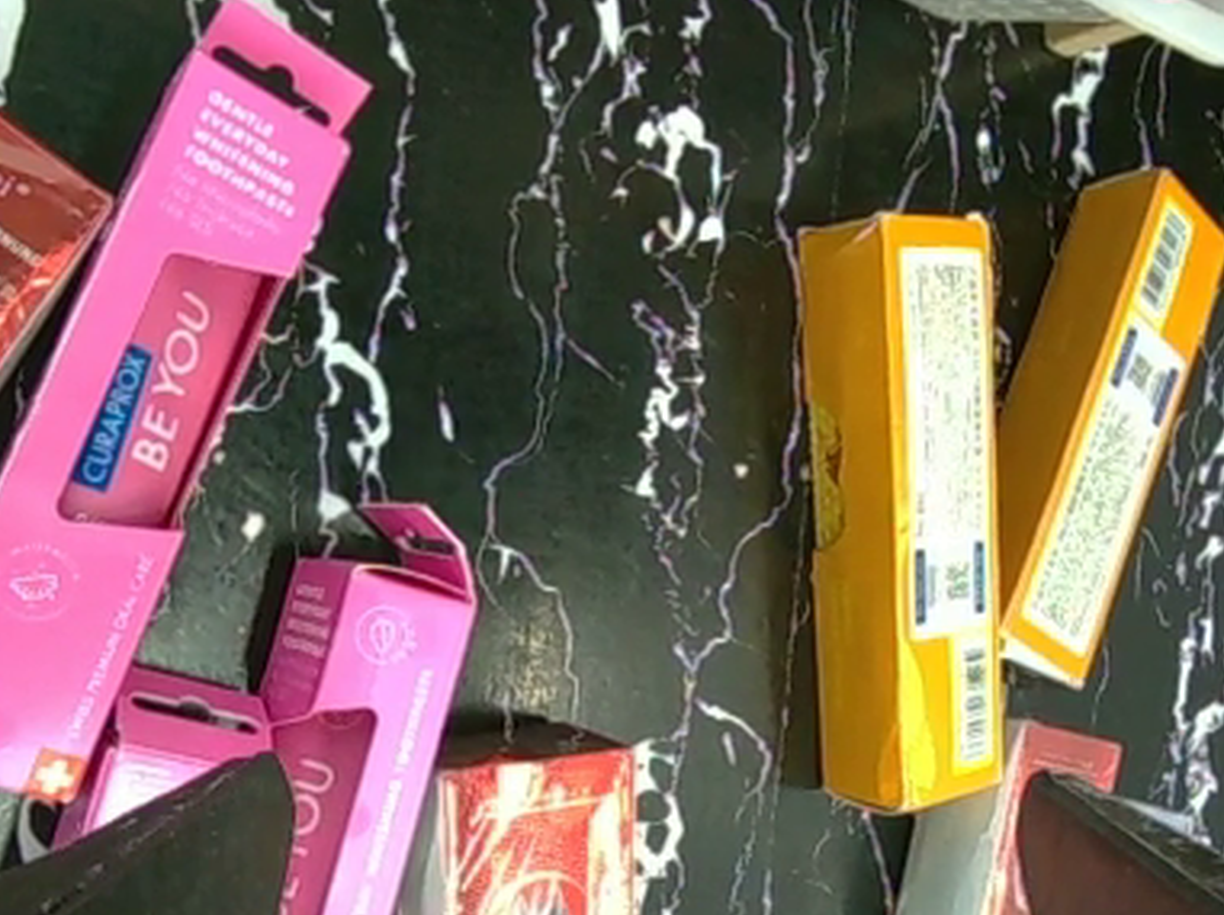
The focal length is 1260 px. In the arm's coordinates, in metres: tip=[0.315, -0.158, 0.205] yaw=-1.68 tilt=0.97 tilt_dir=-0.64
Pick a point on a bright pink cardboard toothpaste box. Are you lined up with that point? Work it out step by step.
Bright pink cardboard toothpaste box: at (367, 650)
Spot straight below the gripper: (194, 664)
Offset right in the picture: about 0.029 m
Offset up in the picture: about 0.005 m
Picture right, in the arm's axes = (cos(yaw), sin(yaw)) = (cos(-1.68), sin(-1.68)) = (-0.109, -0.994)
Picture up, in the arm's axes = (-sin(yaw), cos(yaw)) = (0.994, -0.109)
Move = offset right * picture right + offset up * picture up = 0.029 * (-0.109, -0.994) + 0.005 * (0.994, -0.109) = (0.002, -0.029) m
Target = tip + move = (0.315, -0.158) + (0.002, -0.029) = (0.317, -0.187) m
Distance to move = sqrt(0.002^2 + (-0.029)^2) = 0.029 m
Lined up (within 0.02 m)? 0.029 >= 0.02, so no
